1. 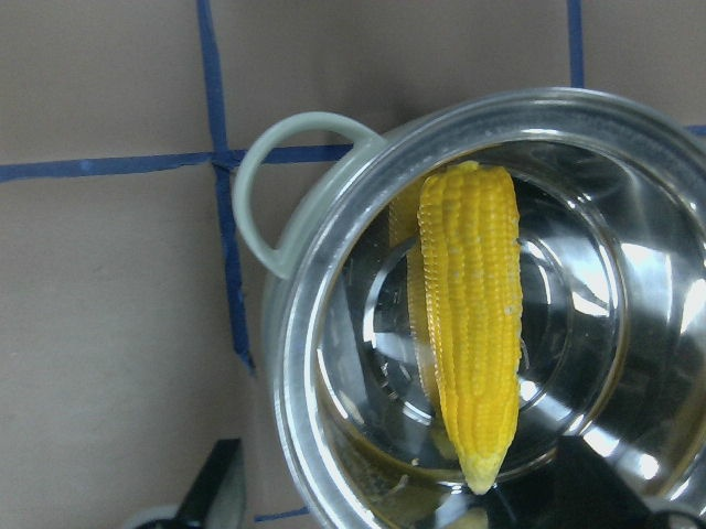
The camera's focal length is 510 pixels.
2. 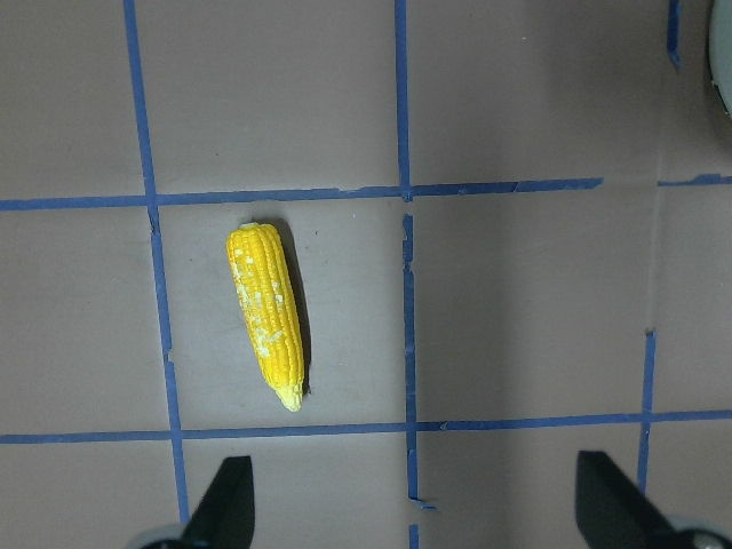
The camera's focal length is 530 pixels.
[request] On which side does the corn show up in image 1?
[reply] right
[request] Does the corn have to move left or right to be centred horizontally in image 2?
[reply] right
